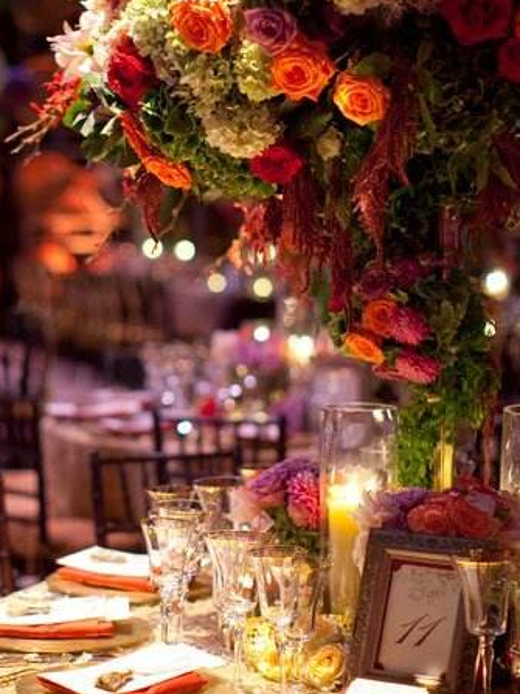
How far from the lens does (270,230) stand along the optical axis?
10.8ft

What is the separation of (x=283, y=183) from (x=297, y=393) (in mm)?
3668

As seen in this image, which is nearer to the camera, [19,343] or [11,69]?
[19,343]

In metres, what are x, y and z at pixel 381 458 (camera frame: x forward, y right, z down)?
(3.19, 0.22, 0.20)

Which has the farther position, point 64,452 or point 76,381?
point 76,381

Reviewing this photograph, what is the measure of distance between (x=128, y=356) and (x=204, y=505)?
6.78 metres

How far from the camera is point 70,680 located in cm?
288

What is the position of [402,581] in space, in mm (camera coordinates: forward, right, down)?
(2926, 237, 390)

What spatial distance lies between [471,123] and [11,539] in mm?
3430

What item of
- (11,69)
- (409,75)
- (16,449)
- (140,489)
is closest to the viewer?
(409,75)

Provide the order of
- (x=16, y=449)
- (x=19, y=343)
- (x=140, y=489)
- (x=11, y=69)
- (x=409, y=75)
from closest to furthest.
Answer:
(x=409, y=75) < (x=140, y=489) < (x=16, y=449) < (x=19, y=343) < (x=11, y=69)

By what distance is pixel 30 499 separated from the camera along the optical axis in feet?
21.8

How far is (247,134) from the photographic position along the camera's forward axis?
2976mm

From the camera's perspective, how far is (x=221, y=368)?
271 inches

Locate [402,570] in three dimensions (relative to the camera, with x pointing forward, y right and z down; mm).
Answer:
(2932, 238, 373)

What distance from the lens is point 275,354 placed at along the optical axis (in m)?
6.98

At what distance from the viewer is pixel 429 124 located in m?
2.92

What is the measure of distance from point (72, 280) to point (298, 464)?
10770mm

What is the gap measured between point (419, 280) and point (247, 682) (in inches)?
30.9

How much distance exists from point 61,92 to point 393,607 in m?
1.22

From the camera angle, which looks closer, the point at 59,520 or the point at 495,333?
the point at 495,333

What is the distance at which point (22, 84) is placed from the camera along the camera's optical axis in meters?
12.4

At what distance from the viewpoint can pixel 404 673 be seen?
114 inches
